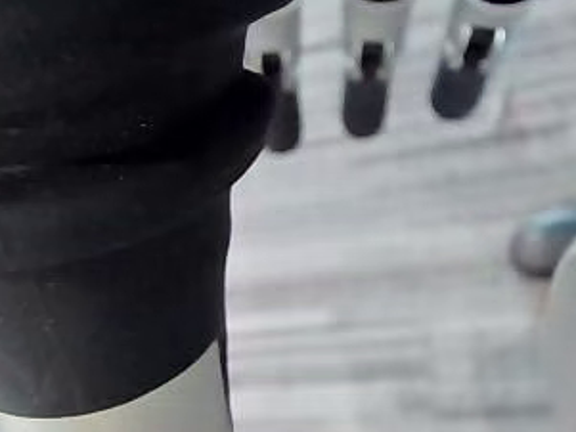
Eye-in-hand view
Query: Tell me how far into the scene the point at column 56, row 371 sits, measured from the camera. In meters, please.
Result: Estimated at 0.067 m.
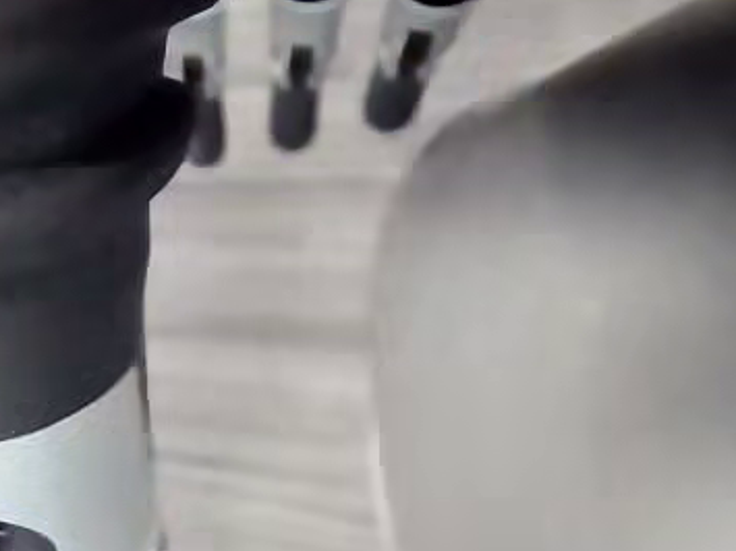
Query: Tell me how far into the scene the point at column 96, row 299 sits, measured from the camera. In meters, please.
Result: Estimated at 0.059 m.
